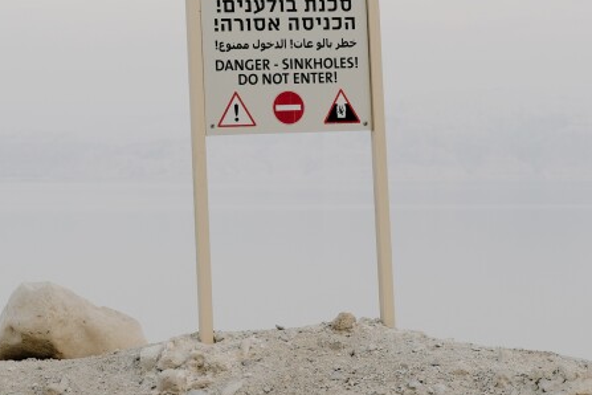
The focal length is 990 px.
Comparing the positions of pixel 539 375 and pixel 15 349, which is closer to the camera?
pixel 539 375

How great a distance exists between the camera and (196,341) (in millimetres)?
7962

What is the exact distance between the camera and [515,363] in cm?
762

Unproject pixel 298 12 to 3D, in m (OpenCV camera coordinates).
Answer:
(0.02, -1.51, 8.02)

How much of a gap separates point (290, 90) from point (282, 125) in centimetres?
29

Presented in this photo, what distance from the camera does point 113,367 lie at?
7.98 m

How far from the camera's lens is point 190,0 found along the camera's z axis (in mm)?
7818

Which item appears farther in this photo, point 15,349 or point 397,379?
point 15,349

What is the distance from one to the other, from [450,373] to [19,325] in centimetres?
390

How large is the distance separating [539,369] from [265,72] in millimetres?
3098

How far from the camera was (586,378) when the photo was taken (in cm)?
702

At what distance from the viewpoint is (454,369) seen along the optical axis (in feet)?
23.9

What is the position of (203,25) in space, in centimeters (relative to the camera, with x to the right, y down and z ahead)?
(-74, -137, 786)

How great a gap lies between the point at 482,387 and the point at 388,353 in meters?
0.82

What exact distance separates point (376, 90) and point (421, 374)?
2377 mm

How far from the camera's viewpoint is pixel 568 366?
7411 millimetres

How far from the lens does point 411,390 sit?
698 cm

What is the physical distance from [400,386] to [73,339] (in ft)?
10.8

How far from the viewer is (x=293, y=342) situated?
793 cm

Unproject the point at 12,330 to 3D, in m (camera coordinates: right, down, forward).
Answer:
(-2.52, 1.18, 8.80)
